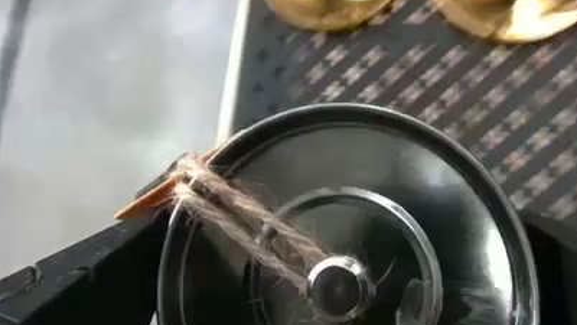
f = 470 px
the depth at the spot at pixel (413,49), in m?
The spot at pixel (413,49) sits about 0.19 meters away.
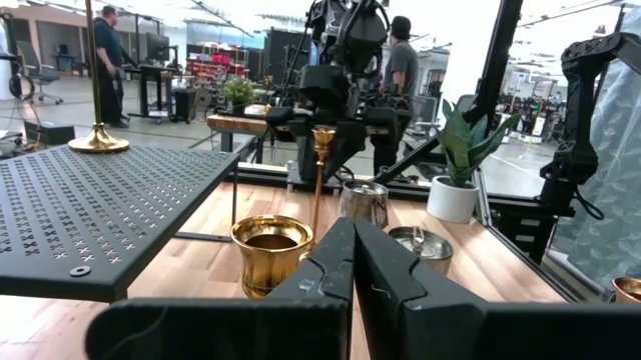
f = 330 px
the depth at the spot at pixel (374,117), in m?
The spot at pixel (374,117) sits about 0.42 meters away.
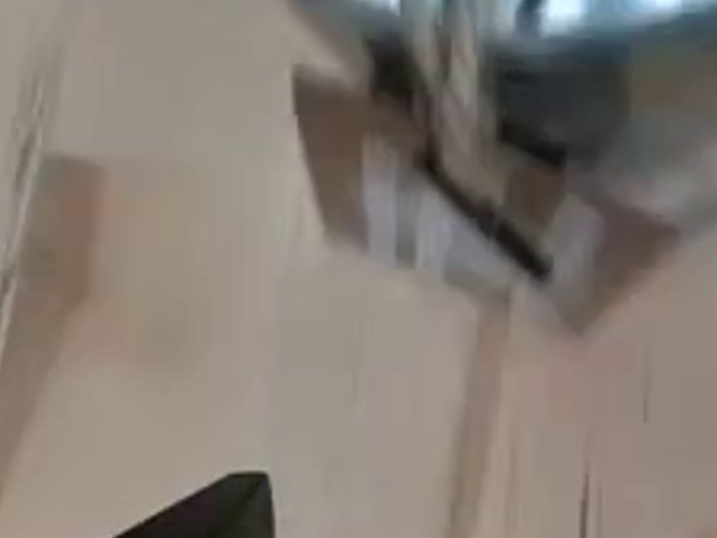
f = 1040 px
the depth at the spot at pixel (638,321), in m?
The spot at pixel (638,321) sits about 0.16 meters away.
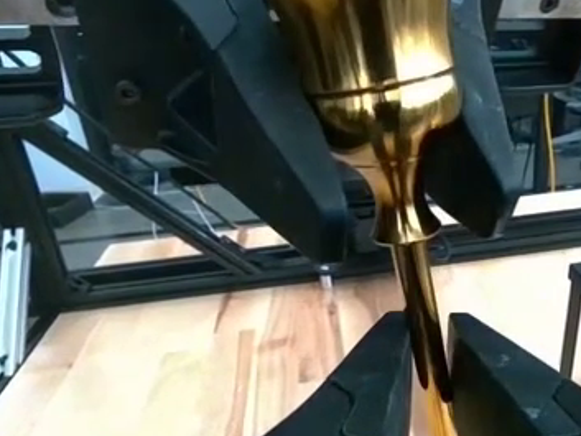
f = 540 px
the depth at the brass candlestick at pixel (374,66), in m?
The brass candlestick at pixel (374,66) sits about 0.08 meters away.
